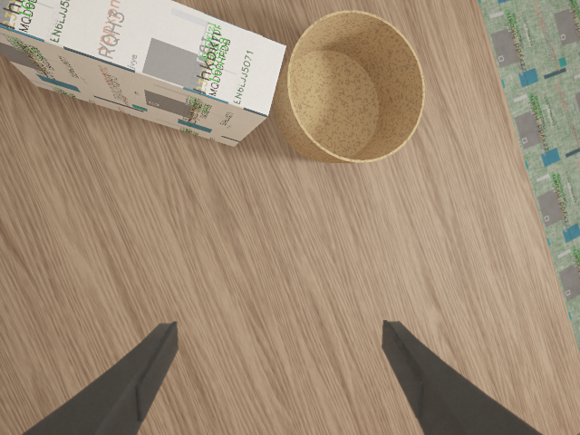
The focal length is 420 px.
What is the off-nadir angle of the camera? 17°
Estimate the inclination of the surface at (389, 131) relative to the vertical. 6°
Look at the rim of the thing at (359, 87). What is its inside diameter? 12.6 cm
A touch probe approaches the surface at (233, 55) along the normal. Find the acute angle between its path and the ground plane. 90°
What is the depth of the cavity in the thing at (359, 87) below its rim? 6.9 cm
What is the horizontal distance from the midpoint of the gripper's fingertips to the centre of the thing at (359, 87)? 19.4 cm
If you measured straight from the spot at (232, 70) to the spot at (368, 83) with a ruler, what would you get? 21.5 cm
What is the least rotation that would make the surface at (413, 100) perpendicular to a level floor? 5°
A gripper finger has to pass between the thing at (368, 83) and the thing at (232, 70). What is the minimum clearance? 1.9 cm
